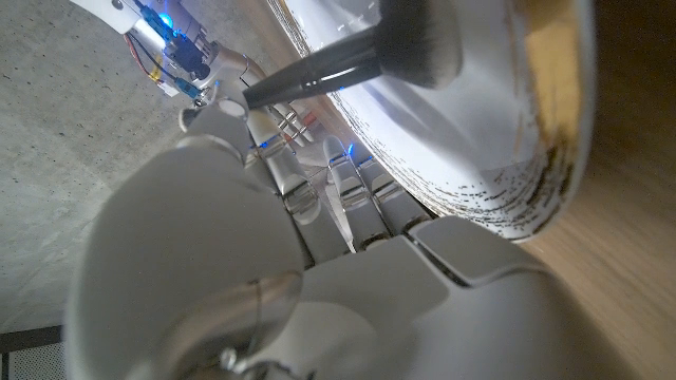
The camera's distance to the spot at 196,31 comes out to 27 cm.
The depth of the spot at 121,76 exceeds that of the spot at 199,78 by 36 cm.
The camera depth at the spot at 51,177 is 72 cm.
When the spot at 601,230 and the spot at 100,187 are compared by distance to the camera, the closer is the spot at 601,230.
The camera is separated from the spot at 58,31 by 53 cm.
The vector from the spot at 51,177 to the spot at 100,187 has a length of 12 cm.
